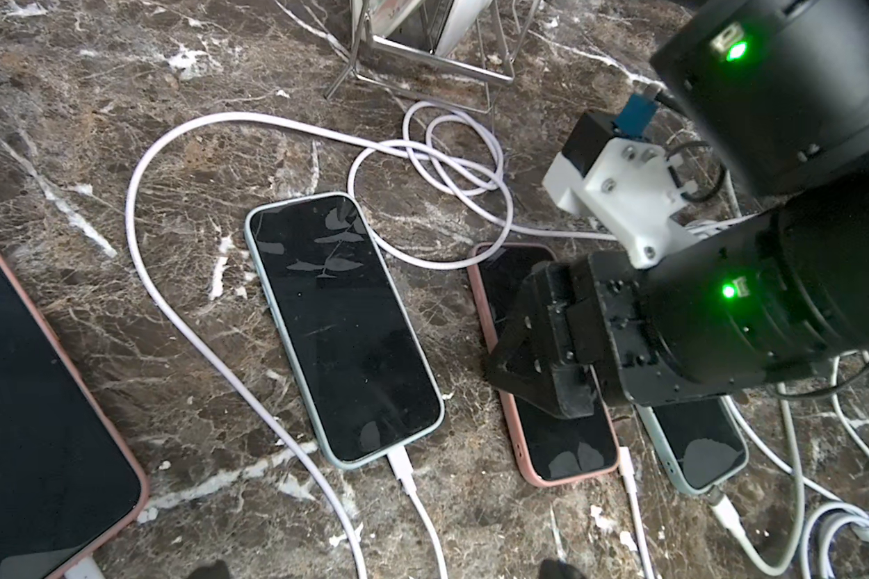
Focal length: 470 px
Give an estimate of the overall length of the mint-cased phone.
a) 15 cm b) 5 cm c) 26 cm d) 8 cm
a)
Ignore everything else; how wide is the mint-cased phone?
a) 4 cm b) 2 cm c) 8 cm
c)
